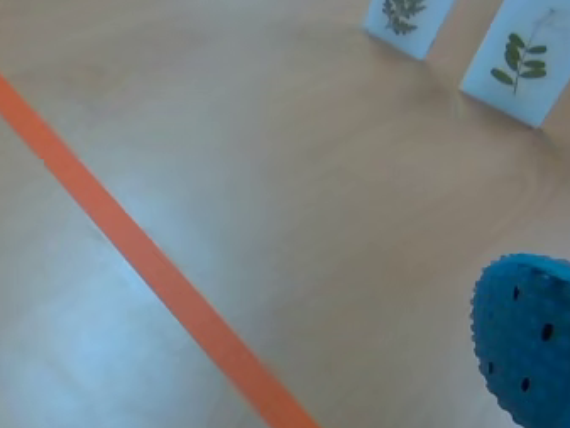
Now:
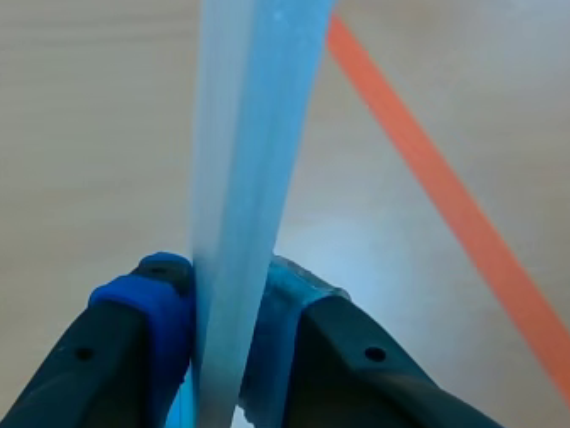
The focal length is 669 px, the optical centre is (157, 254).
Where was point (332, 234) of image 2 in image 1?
[50, 316]
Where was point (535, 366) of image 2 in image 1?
[221, 378]
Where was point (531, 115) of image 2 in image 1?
[192, 153]
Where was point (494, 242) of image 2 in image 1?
[178, 281]
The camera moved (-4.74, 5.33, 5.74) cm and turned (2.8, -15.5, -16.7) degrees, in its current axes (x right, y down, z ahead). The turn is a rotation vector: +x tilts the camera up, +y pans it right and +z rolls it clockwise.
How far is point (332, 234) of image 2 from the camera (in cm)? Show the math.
Match in image 1: (50, 316)
Lens distortion: small
Without the rotation = (50, 316) rotated by (-2.8, 15.5, 16.7) degrees = (212, 341)
Shift in x = 212 - 332 = -120 px
Pixels from centre = 212 - 157 = 55 px
Depth = (focal length * move right - pixels from centre * move ahead) / shift = (669 * (-4.74) - 55 * 5.74) / (-120) = (-3171.06 - 315.7) / (-120) = -3486.76 / (-120) = 29.1 cm
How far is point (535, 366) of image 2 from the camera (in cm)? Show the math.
Match in image 1: (221, 378)
Lens distortion: small
Without the rotation = (221, 378) rotated by (-2.8, 15.5, 16.7) degrees = (365, 462)
Shift in x = 365 - 535 = -170 px
Pixels from centre = 365 - 157 = 208 px
Depth = (focal length * move right - pixels from centre * move ahead) / shift = (669 * (-4.74) - 208 * 5.74) / (-170) = (-3171.06 - 1193.92) / (-170) = -4364.98 / (-170) = 25.7 cm
